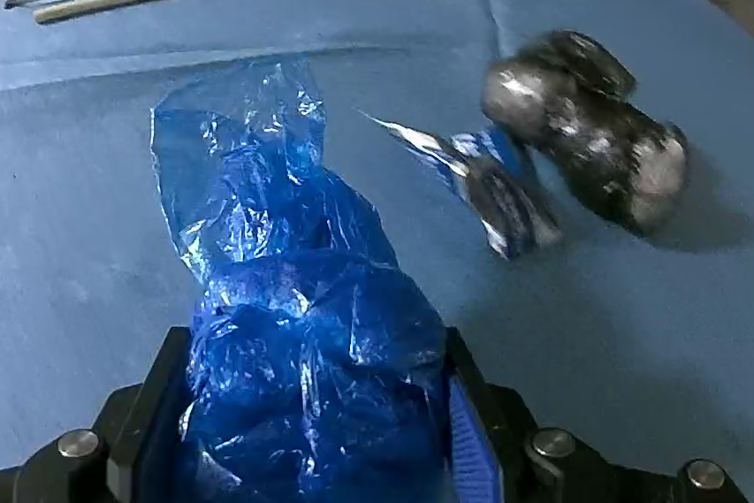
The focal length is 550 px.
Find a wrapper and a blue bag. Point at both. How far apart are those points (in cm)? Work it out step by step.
Wrapper: pixel (487, 187), depth ~ 21.4 cm
Blue bag: pixel (301, 373), depth ~ 9.2 cm
Gap across the image ~ 8.3 cm
Depth gap = 21.4 - 9.2 = 12.2 cm
Straight-line distance = sqrt(gap across the image**2 + depth gap**2) = sqrt(8.3**2 + 12.2**2) = 14.8 cm
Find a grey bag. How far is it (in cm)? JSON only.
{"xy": [584, 125], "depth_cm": 23.0}
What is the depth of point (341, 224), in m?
0.14
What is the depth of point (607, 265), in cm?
22.7
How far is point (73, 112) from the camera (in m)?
0.26
